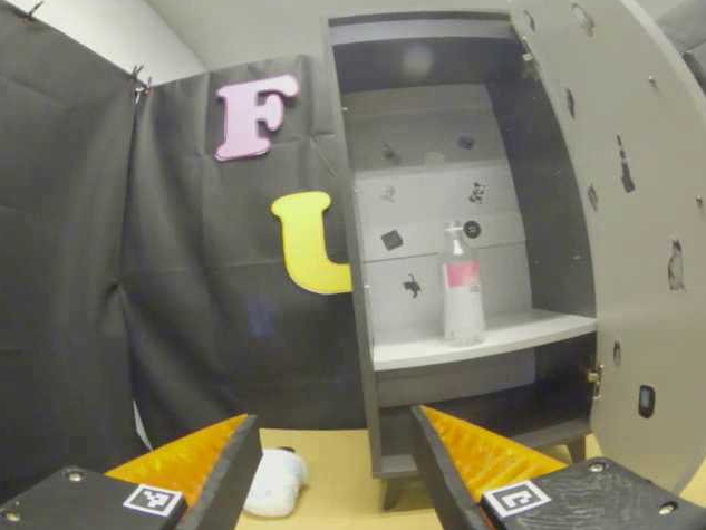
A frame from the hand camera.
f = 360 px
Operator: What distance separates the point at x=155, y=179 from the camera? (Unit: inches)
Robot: 41.6
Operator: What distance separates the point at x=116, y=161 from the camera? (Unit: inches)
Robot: 40.3
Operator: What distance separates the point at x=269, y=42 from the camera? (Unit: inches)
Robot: 95.1
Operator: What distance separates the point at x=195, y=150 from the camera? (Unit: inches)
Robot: 42.3
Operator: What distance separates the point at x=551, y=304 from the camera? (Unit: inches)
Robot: 25.3
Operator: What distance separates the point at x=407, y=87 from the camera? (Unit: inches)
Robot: 31.3
